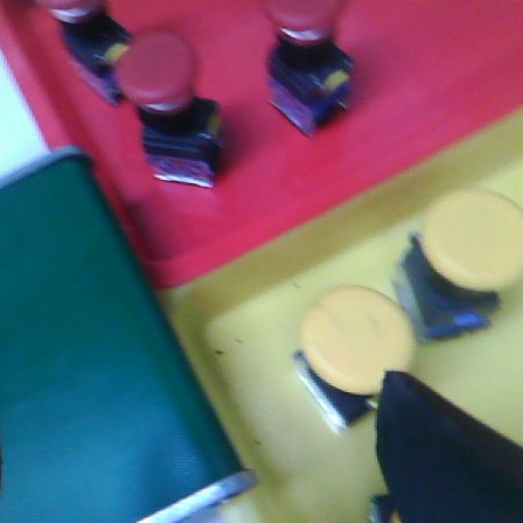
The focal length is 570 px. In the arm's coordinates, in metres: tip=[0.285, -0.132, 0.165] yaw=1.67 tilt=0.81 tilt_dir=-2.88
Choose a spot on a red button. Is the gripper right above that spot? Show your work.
Red button: at (154, 70)
Where the gripper would land: (242, 471)
Error right in the picture ≈ -0.027 m
Error up in the picture ≈ 0.167 m
Picture right, in the arm's axes = (cos(yaw), sin(yaw)) = (cos(1.67), sin(1.67)) = (-0.099, 0.995)
Picture up, in the arm's axes = (-sin(yaw), cos(yaw)) = (-0.995, -0.099)
Move = error right × picture right + error up × picture up = -0.027 × (-0.099, 0.995) + 0.167 × (-0.995, -0.099) = (-0.163, -0.043) m
Goal = tip + move = (0.285, -0.132) + (-0.163, -0.043) = (0.122, -0.175) m
Distance to move = √((-0.163)² + (-0.043)²) = 0.169 m
Lined up (within 0.02 m)? 0.169 ≥ 0.02, so no
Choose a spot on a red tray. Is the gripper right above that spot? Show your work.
Red tray: at (445, 64)
Where the gripper would land: (242, 471)
Error right in the picture ≈ 0.121 m
Error up in the picture ≈ 0.216 m
Picture right, in the arm's axes = (cos(yaw), sin(yaw)) = (cos(1.67), sin(1.67)) = (-0.099, 0.995)
Picture up, in the arm's axes = (-sin(yaw), cos(yaw)) = (-0.995, -0.099)
Move = error right × picture right + error up × picture up = 0.121 × (-0.099, 0.995) + 0.216 × (-0.995, -0.099) = (-0.227, 0.099) m
Goal = tip + move = (0.285, -0.132) + (-0.227, 0.099) = (0.058, -0.033) m
Distance to move = √((-0.227)² + 0.099²) = 0.248 m
Lined up (within 0.02 m)? 0.248 ≥ 0.02, so no
